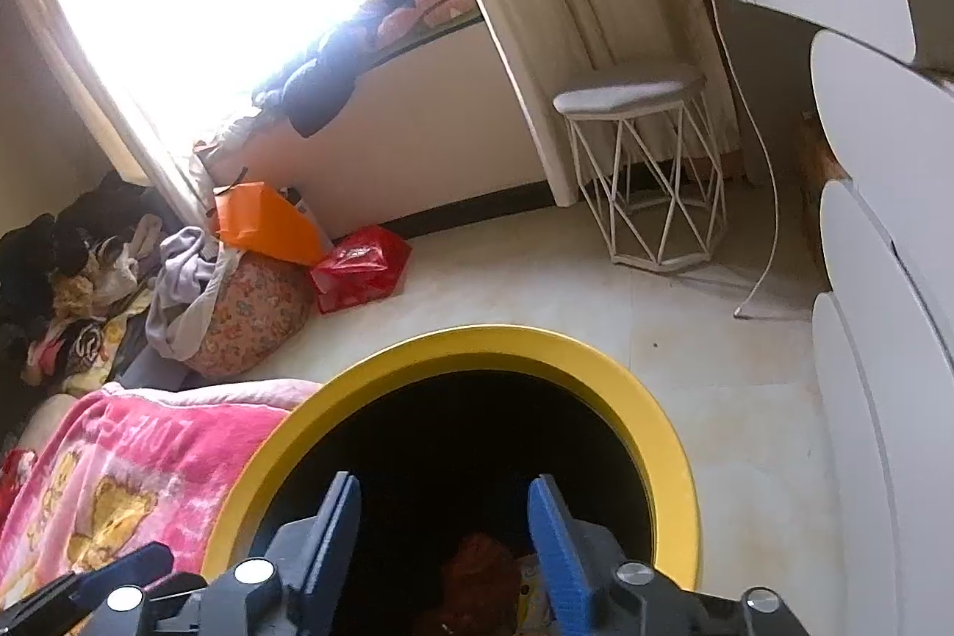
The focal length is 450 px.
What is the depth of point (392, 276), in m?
1.477
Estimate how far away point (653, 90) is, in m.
0.657
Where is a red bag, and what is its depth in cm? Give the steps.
Position in the image: (364, 268)
Edges: (310, 280), (410, 251)
Span in pixels = sqrt((410 - 310)**2 + (280 - 251)**2) = 104 px
Physical span ~ 36.7 cm
Distance from the camera = focal length * physical span / span in pixels = 450 * 36.7 / 104 = 158.8 cm
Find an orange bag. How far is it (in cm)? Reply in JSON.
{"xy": [257, 218], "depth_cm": 138.4}
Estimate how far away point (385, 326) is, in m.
1.338
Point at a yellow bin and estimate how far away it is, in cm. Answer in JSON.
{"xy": [433, 407], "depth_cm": 29.6}
